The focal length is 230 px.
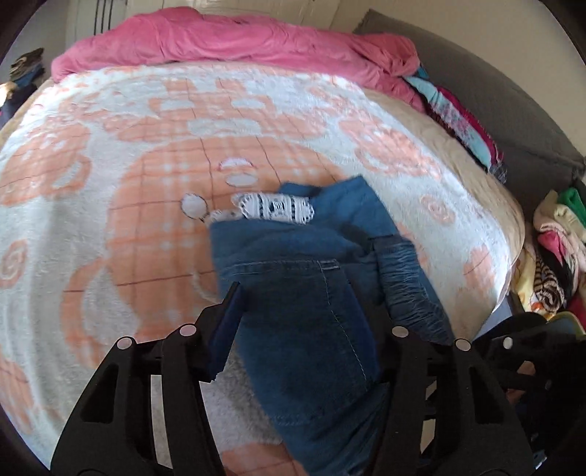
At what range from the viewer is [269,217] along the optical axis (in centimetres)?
17.0

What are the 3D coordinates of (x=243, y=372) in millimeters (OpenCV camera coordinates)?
(-32, 92, 126)

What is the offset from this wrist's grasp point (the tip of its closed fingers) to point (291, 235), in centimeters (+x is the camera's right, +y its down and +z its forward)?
(0.0, -3.3, 2.6)

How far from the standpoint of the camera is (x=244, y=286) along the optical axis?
0.421 feet

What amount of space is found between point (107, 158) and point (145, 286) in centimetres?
17.7

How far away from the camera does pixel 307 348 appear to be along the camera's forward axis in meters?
0.114

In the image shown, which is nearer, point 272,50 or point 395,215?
point 395,215

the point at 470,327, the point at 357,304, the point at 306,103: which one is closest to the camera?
the point at 357,304

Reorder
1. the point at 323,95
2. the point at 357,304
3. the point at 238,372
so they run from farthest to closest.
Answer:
the point at 323,95 > the point at 238,372 > the point at 357,304

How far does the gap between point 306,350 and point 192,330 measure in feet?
0.222

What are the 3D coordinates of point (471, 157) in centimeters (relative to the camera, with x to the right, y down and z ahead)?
(78.8, -33.3, 71.8)

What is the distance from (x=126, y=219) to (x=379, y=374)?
212 millimetres

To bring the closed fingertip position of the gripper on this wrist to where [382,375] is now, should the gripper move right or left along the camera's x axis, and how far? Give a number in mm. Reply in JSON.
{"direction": "right", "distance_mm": 30}

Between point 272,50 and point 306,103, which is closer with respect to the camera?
point 306,103

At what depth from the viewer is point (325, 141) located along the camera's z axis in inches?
12.96

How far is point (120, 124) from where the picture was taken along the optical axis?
0.228m

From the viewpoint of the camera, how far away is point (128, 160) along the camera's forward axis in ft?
0.646

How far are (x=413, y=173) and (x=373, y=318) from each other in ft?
1.211

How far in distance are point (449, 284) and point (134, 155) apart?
1.339 feet

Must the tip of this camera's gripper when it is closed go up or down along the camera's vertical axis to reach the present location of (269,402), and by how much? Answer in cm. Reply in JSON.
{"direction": "down", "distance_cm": 6.0}

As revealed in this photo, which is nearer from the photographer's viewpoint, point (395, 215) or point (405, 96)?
point (395, 215)

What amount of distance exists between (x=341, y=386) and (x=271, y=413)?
4.3 centimetres

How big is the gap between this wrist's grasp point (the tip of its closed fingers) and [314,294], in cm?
1.4

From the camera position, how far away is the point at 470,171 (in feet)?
1.867

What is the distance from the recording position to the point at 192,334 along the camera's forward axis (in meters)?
0.070

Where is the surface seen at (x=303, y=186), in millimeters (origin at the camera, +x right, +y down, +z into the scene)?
(11, -47, 223)

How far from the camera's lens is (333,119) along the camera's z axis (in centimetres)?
39.4
